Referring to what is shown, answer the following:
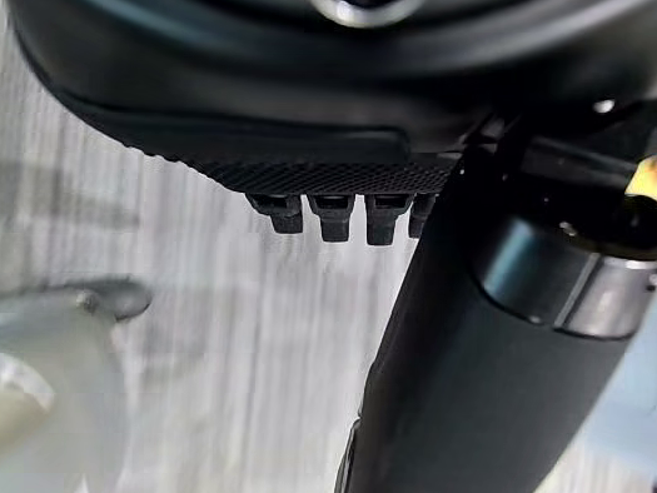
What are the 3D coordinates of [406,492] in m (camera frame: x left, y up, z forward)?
(-0.015, -0.048, 0.070)

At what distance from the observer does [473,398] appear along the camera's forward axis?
0.189 ft

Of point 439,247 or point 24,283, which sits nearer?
point 439,247

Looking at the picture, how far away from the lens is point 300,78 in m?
0.053

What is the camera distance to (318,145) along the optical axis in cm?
6.4

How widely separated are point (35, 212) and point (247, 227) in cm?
27.0

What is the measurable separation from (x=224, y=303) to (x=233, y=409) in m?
0.180

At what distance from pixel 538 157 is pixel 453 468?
5.4cm

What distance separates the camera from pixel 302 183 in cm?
9.6

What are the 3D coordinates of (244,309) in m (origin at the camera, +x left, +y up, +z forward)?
(0.141, -0.108, 0.647)

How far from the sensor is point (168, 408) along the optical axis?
1.920ft

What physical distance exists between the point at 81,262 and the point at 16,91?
222mm

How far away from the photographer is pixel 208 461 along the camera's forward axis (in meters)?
0.613

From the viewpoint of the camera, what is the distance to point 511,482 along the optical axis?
6.2cm

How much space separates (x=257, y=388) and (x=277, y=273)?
0.202 meters

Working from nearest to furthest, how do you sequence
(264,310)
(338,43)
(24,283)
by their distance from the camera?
(338,43), (24,283), (264,310)

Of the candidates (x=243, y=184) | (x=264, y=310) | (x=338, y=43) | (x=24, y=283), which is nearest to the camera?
(x=338, y=43)

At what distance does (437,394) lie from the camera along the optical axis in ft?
0.198

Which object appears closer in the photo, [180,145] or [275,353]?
[180,145]

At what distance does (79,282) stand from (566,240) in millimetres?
607

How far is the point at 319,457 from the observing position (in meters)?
0.714

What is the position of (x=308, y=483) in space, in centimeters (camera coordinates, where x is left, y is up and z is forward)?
(3.9, -45.3, 70.2)

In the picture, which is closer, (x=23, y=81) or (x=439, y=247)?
(x=439, y=247)
